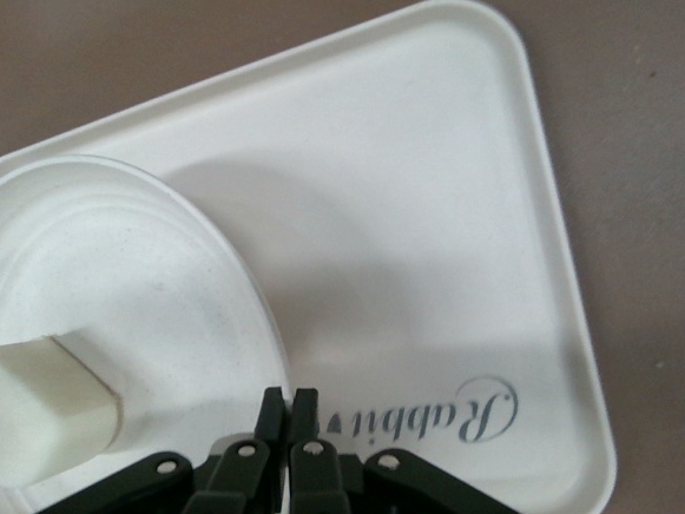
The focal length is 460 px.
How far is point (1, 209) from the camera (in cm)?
19.0
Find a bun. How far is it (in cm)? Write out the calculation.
Location: (31, 416)
Opposite edges: (14, 345), (59, 472)
Size in the image = √((59 - 14)² + (472 - 345)²) = 135 px
True size ≈ 5.6 cm
Distance = focal length × true size / size in the image = 460 × 5.6 / 135 = 19.1 cm
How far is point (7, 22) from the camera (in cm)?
27.9
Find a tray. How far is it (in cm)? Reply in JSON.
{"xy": [413, 256], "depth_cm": 20.1}
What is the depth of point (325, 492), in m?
0.094
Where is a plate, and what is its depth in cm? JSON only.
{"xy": [118, 269], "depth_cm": 19.1}
